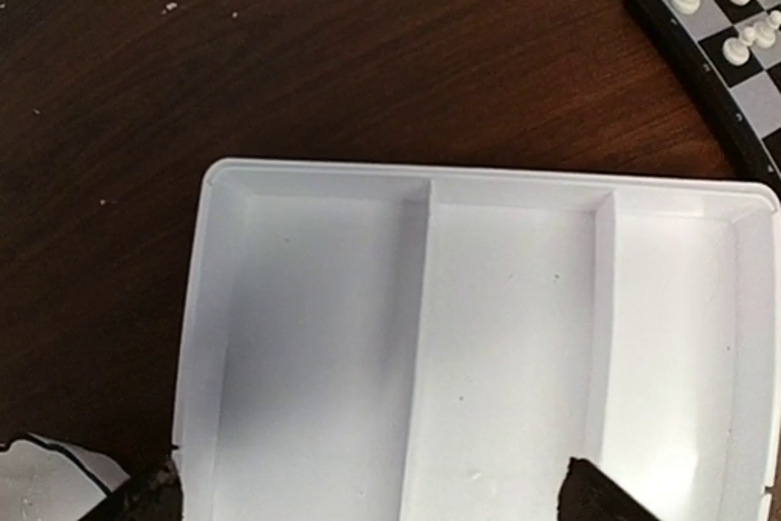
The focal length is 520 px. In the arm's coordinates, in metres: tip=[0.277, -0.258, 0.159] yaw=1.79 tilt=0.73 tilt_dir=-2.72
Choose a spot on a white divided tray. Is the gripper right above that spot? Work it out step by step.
White divided tray: at (412, 338)
Where the gripper would land: (425, 422)
Error right in the image ~ -0.006 m
Error up in the image ~ 0.040 m
Image right, in the arm's axes = (cos(yaw), sin(yaw)) = (cos(1.79), sin(1.79)) = (-0.217, 0.976)
Image up, in the arm's axes = (-sin(yaw), cos(yaw)) = (-0.976, -0.217)
Move = error right * image right + error up * image up = -0.006 * (-0.217, 0.976) + 0.040 * (-0.976, -0.217) = (-0.038, -0.015) m
Target = tip + move = (0.277, -0.258) + (-0.038, -0.015) = (0.239, -0.273) m
Distance to move = sqrt((-0.038)**2 + (-0.015)**2) = 0.041 m
Lined up (within 0.02 m)? 0.041 >= 0.02, so no
